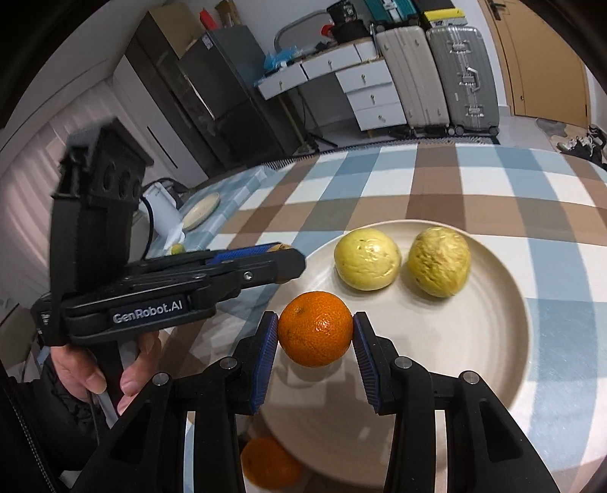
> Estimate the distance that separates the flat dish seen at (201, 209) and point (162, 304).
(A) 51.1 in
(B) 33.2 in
B
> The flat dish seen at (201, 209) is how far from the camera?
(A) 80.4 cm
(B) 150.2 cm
A
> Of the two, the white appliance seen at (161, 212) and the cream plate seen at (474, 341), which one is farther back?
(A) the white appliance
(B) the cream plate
A
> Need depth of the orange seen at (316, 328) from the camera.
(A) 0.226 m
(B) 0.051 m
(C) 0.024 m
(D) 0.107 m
D
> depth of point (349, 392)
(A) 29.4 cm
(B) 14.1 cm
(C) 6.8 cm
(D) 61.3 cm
B
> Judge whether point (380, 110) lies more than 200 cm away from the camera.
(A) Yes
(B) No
B
